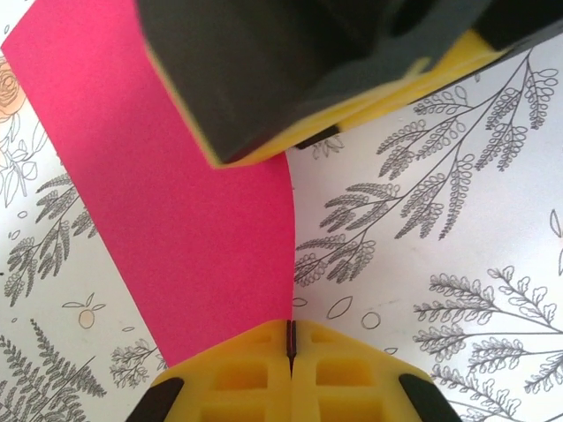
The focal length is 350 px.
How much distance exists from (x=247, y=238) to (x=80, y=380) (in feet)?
0.332

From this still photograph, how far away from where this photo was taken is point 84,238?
15.0cm

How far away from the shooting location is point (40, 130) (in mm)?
157

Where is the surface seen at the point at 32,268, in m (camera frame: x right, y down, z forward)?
(-0.114, 0.027, 0.157)

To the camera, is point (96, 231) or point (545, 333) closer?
point (545, 333)

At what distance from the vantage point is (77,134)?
15.0 cm

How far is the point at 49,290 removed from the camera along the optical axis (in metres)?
0.154

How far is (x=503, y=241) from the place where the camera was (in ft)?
0.353

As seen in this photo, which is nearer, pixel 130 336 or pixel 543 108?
pixel 543 108

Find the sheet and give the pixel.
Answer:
(185, 229)

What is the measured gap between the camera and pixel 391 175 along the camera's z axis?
0.117 metres

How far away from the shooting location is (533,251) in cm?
10.5

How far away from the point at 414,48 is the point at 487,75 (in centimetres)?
8.8

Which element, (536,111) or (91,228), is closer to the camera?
(536,111)

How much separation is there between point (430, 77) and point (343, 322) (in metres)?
0.085

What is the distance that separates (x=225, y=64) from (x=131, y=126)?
108 millimetres

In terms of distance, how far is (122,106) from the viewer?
5.58 inches

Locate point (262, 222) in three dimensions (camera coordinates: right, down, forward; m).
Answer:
(-0.007, 0.004, 0.126)
